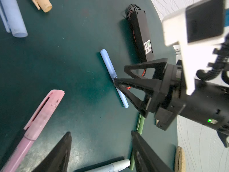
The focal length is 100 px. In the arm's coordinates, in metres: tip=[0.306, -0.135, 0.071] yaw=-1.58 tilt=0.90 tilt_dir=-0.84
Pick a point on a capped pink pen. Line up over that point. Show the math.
Capped pink pen: pixel (36, 123)
Spot straight below the gripper: (69, 123)
Offset right in the image ~ -0.043 m
Offset up in the image ~ 0.010 m
Image right, in the arm's axes = (cos(yaw), sin(yaw)) = (cos(-1.58), sin(-1.58)) = (-0.009, -1.000)
Image up, in the arm's axes = (-sin(yaw), cos(yaw)) = (1.000, -0.009)
Move = offset right * image right + offset up * image up = -0.043 * (-0.009, -1.000) + 0.010 * (1.000, -0.009) = (0.010, 0.043) m
Goal = tip + move = (0.306, -0.135) + (0.010, 0.043) = (0.316, -0.092) m
Length of the move = sqrt(0.010**2 + 0.043**2) = 0.044 m
Already lined up (within 0.02 m)? 0.044 >= 0.02, so no
